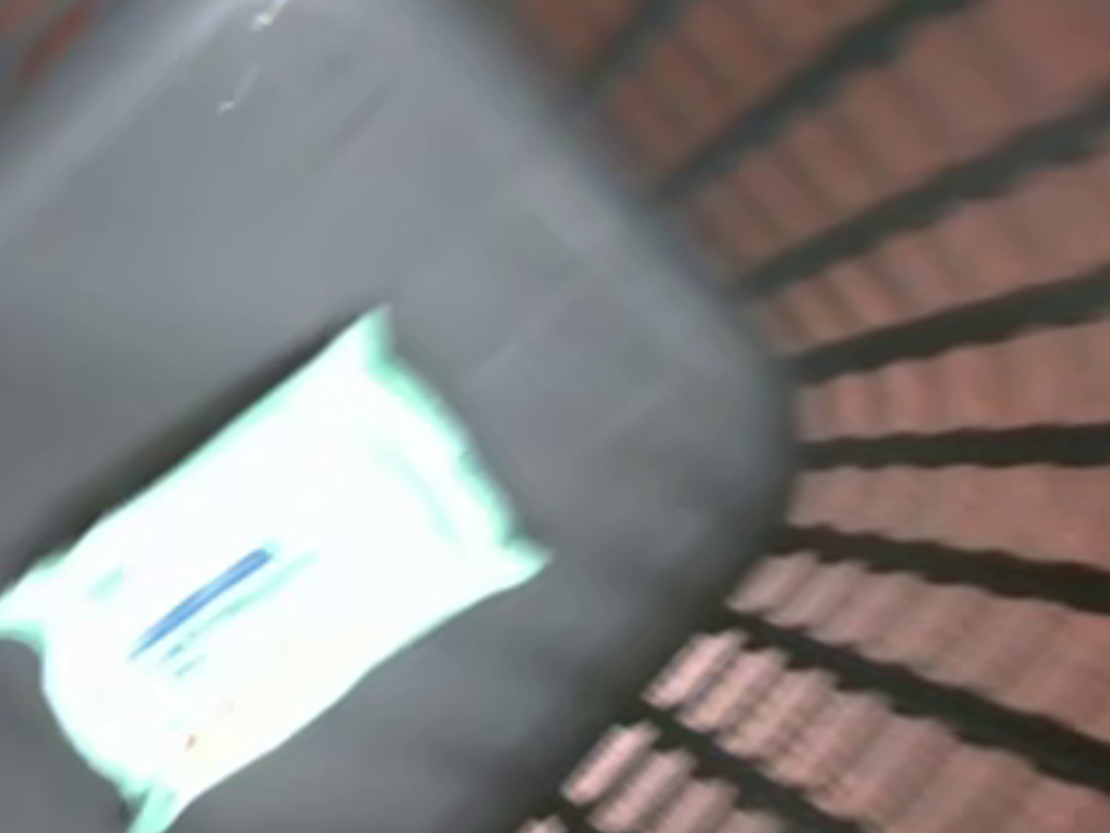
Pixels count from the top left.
(1) Does the teal packet measure wider than 4.1 cm across? Yes or no?
Solution: yes
(2) Roughly how long would you say the teal packet is? Measure in cm. A rough figure will do.
Solution: 14 cm
